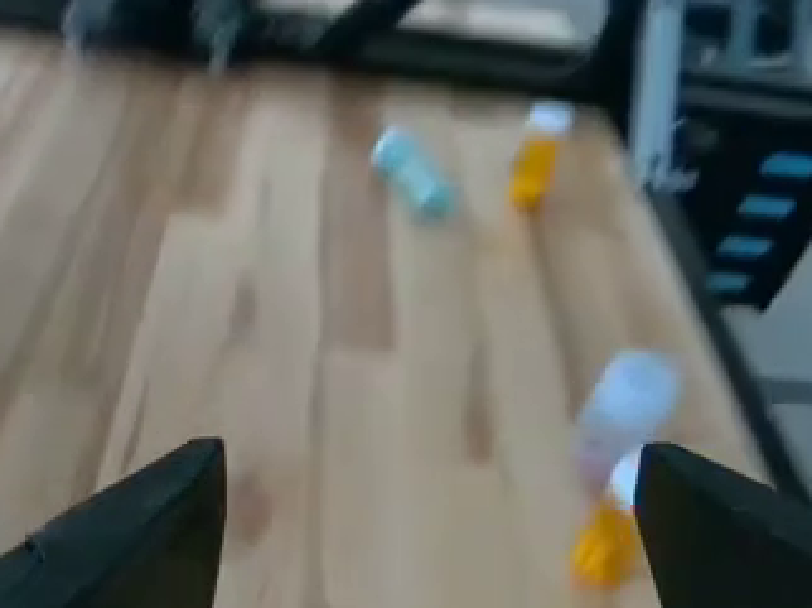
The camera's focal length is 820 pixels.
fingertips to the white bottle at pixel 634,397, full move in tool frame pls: Right: 0.100 m, down: 0.086 m and forward: 0.222 m
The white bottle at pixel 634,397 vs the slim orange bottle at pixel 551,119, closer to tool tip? The white bottle
